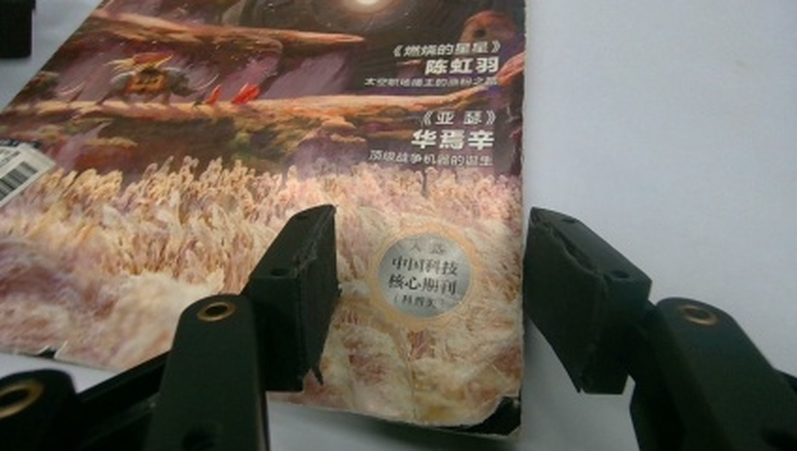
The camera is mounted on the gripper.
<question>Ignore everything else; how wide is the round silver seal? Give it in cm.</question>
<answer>2.1 centimetres</answer>
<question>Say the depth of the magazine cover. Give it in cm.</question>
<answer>12.9 centimetres</answer>
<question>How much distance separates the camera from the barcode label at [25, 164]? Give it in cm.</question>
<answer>12.7 centimetres</answer>
